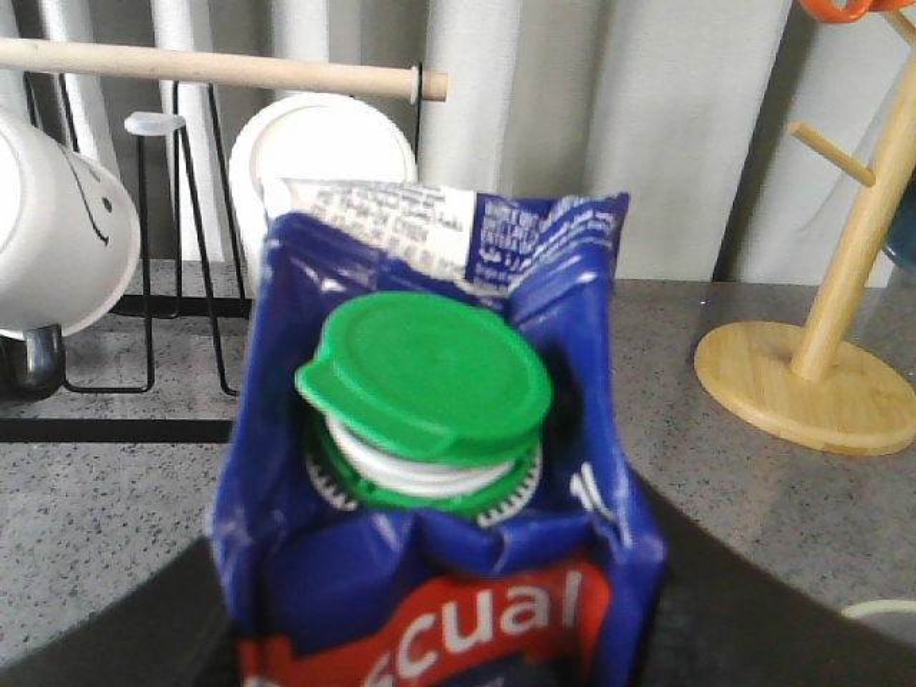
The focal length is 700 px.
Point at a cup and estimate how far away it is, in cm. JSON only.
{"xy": [67, 215], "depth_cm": 27.7}
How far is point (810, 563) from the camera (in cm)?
32.9
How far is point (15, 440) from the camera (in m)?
0.342
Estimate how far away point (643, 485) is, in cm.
9.1
